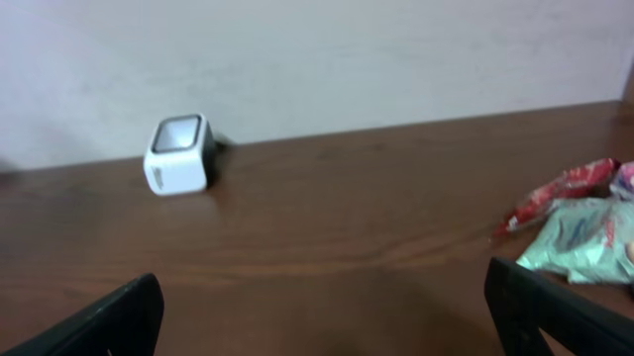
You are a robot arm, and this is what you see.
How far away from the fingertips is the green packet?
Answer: approximately 278 millimetres
